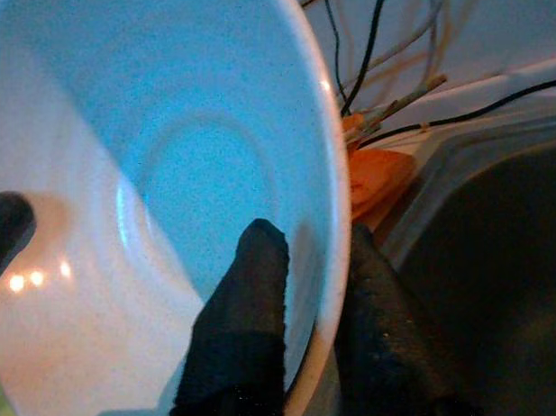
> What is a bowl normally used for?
Holding food or liquids
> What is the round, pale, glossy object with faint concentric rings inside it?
It is a bowl.
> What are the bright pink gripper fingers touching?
The gripper fingers are black rather than bright pink, and they are at the rim of a bowl.
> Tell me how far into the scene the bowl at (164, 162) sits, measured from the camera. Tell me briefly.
Looking through the camera, the bowl at (164, 162) is about 15.1 cm away.
